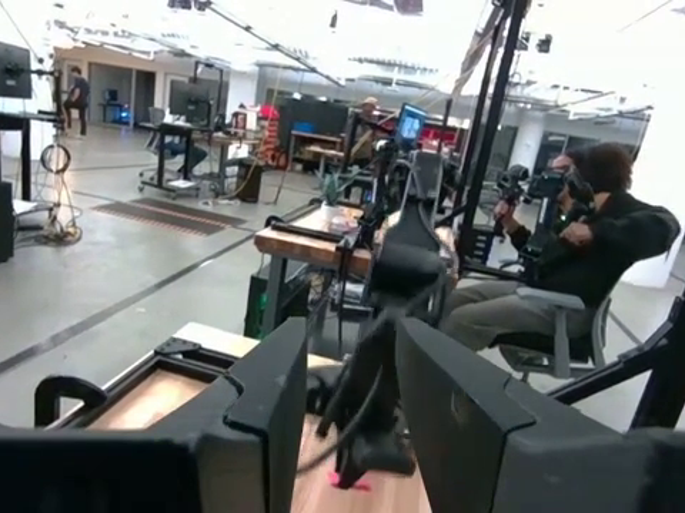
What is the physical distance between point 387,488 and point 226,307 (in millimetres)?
2640

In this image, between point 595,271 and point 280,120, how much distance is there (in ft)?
14.47

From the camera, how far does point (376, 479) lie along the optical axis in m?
0.61

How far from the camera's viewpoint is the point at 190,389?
724 mm

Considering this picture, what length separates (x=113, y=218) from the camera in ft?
15.06

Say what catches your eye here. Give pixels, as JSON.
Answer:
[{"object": "person", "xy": [570, 242]}]

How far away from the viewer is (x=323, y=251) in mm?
1744

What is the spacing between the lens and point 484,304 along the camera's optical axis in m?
1.90

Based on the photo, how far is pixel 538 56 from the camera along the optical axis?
4.71m

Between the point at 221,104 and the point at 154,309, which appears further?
the point at 221,104

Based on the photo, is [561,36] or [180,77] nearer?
[561,36]

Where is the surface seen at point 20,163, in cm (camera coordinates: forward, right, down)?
(384.0, -280.5, -81.5)

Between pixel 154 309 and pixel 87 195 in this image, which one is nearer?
pixel 154 309

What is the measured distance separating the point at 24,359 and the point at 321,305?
1.52 m

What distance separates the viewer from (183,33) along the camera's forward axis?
525.3 cm

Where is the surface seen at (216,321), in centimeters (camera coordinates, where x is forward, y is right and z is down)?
(289.5, -80.8, 41.3)

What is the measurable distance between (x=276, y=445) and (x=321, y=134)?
5.61 m

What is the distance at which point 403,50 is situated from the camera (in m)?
4.92
